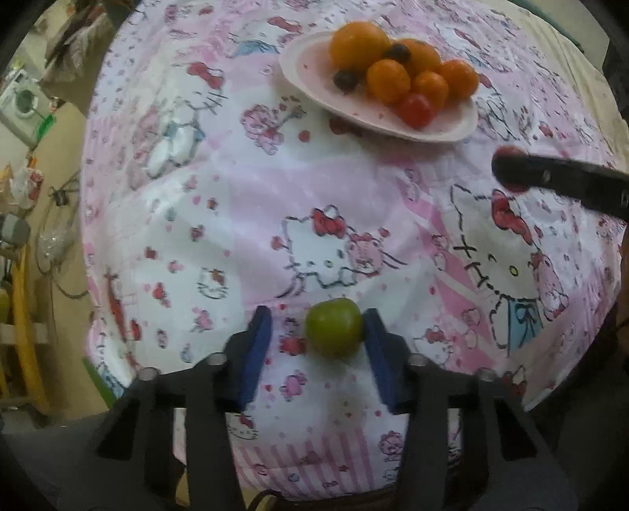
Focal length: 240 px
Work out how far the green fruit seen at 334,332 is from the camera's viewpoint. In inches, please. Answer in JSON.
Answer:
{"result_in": 4.4}
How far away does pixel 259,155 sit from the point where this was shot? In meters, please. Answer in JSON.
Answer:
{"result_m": 0.155}
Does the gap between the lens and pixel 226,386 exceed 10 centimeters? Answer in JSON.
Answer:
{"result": false}
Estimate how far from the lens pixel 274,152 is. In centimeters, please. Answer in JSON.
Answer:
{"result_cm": 16.0}
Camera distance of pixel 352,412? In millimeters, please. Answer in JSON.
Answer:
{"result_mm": 111}
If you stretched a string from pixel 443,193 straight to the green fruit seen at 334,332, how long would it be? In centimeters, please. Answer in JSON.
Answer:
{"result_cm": 13.5}
